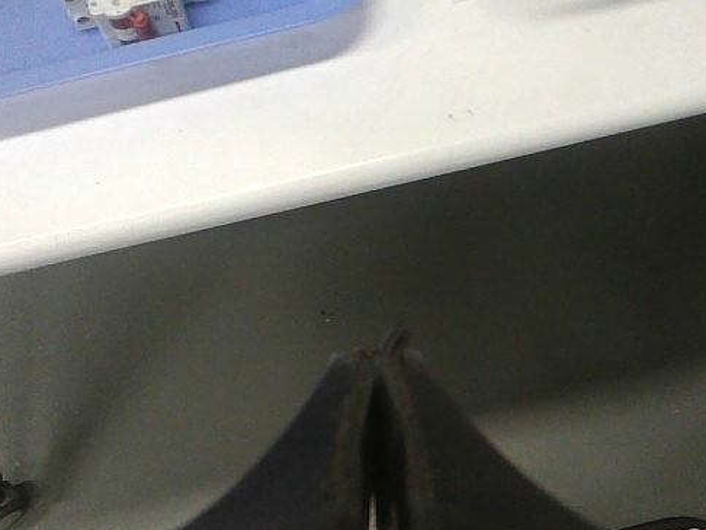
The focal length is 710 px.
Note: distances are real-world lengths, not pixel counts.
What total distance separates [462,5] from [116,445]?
77.0cm

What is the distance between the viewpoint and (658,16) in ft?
1.242

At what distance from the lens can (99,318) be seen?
0.982m

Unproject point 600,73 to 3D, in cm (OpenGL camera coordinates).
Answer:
(13.7, 10.6, -38.7)

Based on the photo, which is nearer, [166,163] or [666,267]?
[166,163]

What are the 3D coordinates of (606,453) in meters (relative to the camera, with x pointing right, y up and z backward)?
(0.327, -0.243, -0.927)

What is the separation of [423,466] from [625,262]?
0.959 m

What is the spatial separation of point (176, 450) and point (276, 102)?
688 millimetres

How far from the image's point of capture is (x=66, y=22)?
0.404 m

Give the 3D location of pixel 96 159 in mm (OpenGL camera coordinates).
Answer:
(-134, 56, -377)

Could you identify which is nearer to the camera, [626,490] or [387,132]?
[387,132]

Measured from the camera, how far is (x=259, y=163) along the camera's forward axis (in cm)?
37.1

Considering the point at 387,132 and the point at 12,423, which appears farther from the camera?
the point at 12,423

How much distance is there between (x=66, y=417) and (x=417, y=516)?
988 mm

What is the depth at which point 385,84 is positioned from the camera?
385 millimetres

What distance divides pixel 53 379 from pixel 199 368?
0.193 metres

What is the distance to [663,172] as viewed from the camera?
0.982 m

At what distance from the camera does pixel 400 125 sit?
1.232 ft

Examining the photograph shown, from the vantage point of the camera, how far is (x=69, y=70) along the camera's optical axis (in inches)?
14.29

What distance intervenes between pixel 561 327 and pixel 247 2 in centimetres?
69.2

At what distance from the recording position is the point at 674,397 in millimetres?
935
